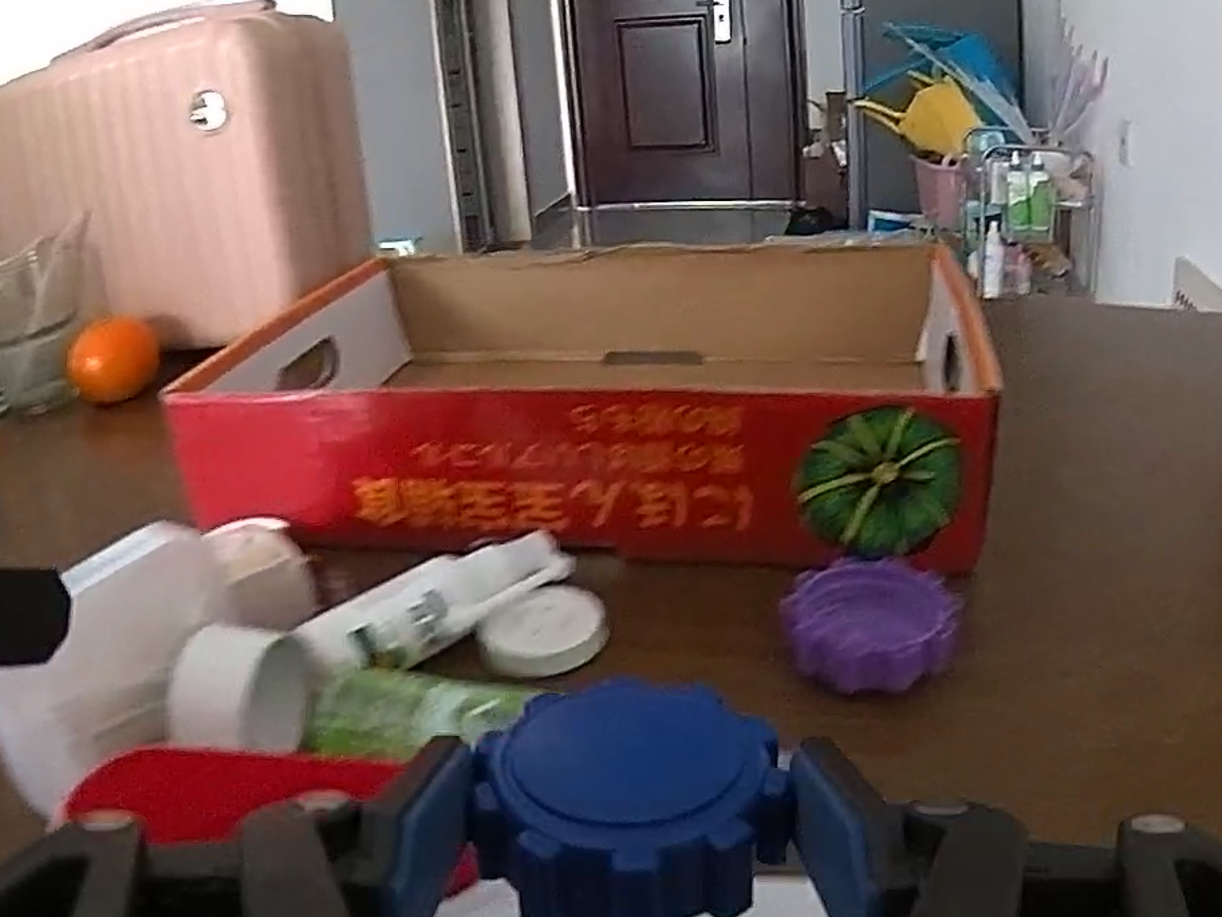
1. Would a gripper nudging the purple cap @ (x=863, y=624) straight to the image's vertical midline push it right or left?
left
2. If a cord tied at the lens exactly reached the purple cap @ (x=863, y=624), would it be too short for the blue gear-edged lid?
no
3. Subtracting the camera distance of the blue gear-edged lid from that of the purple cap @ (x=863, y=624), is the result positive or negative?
positive
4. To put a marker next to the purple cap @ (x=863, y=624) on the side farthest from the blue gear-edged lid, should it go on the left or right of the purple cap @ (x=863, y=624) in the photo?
right
